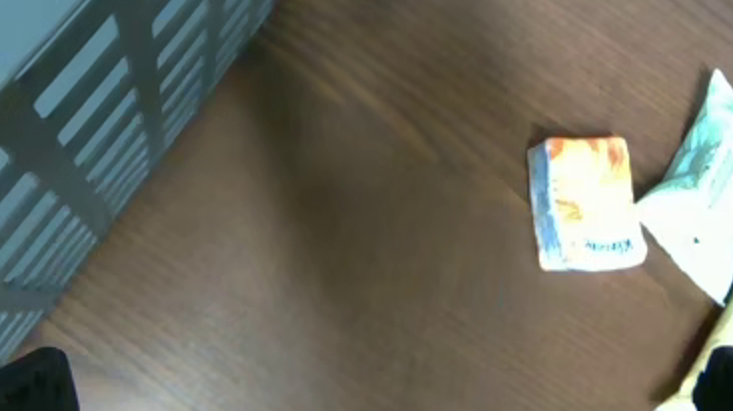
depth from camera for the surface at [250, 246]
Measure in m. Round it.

0.35 m from the camera.

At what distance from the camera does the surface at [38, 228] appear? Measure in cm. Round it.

Its depth is about 20 cm.

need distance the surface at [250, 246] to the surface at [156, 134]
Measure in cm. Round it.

Around 9 cm.

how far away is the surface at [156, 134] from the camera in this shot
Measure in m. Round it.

Its depth is about 0.28 m.

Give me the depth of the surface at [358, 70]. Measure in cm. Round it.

About 38 cm.

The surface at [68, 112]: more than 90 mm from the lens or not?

Yes.

